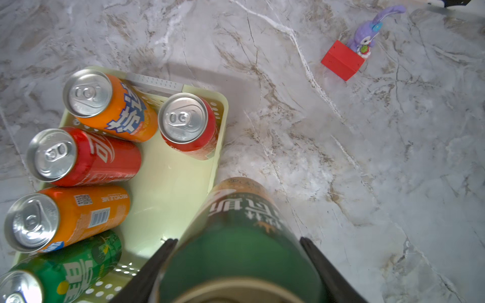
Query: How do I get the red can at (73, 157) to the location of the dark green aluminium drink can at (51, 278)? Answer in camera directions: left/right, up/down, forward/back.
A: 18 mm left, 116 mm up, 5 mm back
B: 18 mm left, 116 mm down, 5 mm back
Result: B
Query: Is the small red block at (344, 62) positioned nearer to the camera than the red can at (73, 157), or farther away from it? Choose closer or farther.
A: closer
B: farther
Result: B
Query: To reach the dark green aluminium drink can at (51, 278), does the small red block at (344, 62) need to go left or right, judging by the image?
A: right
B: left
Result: B
